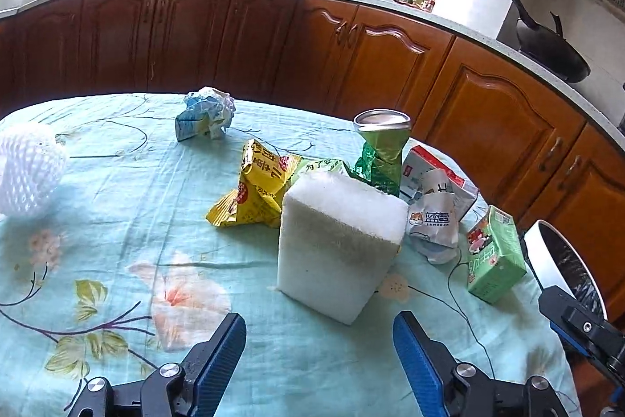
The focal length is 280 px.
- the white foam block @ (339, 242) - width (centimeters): 4.7
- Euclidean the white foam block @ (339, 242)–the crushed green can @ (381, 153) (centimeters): 11.8
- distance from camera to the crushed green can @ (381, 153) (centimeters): 19.4
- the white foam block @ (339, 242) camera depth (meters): 0.105
